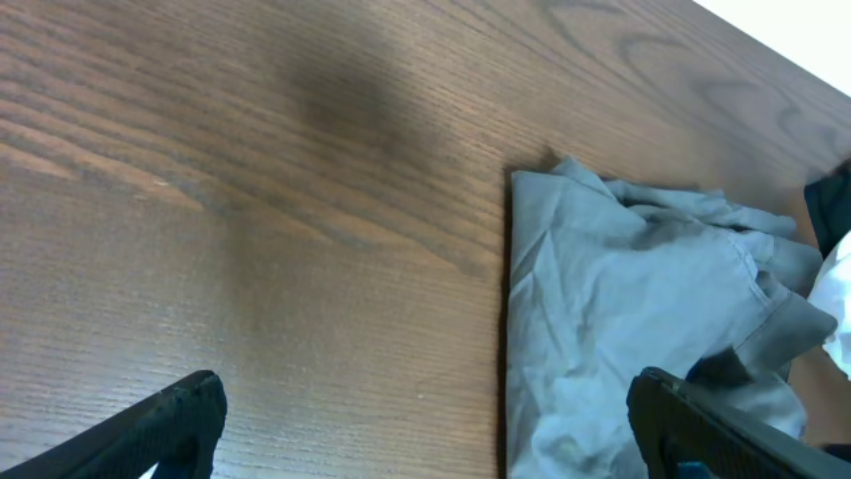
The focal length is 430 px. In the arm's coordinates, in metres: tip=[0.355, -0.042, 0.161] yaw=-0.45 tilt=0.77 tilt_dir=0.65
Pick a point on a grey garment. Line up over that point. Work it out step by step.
Grey garment: pixel (657, 272)
Going straight down, the gripper lands at: (305, 354)
Offset right in the image: about 0.266 m
Offset up in the image: about 0.062 m
Image right, in the arm's axes = (cos(yaw), sin(yaw)) = (cos(-0.45), sin(-0.45)) = (0.900, -0.435)
Image up, in the arm's axes = (-sin(yaw), cos(yaw)) = (0.435, 0.900)
Move = offset right * image right + offset up * image up = 0.266 * (0.900, -0.435) + 0.062 * (0.435, 0.900) = (0.266, -0.060) m
New position = tip + move = (0.355, -0.042) + (0.266, -0.060) = (0.621, -0.102) m
Length of the move = sqrt(0.266^2 + (-0.060)^2) = 0.273 m
Lined up to begin with (within 0.02 m)? 0.273 >= 0.02, so no
